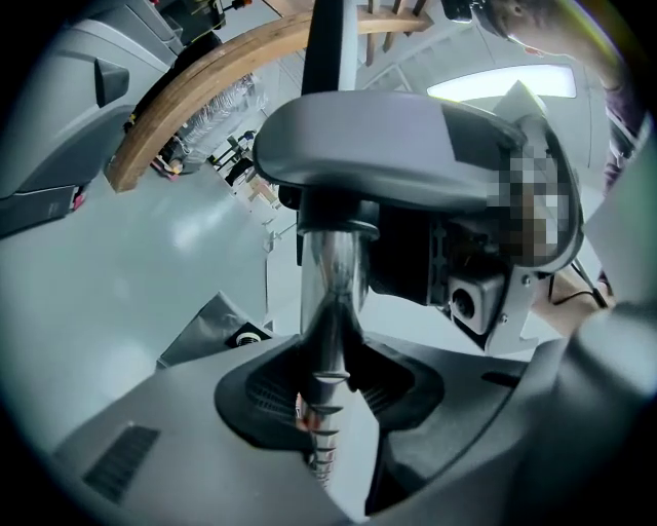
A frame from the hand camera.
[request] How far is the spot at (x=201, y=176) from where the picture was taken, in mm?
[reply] 1458
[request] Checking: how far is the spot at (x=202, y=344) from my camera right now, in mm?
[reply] 311
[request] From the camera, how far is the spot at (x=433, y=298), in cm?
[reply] 11.0
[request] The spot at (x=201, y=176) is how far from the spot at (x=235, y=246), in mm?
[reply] 1123
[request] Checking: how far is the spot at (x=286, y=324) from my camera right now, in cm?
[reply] 86.9
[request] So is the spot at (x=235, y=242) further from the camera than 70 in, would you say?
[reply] no
